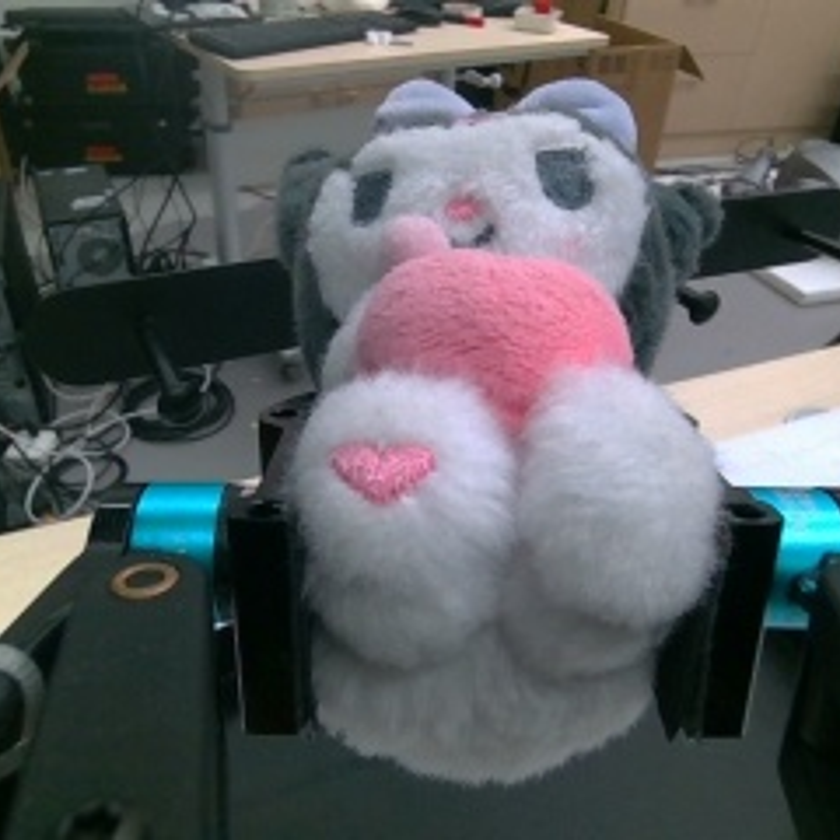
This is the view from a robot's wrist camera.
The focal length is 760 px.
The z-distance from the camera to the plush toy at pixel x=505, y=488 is 7.0 centimeters.
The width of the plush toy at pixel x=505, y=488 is 3.8 centimeters.
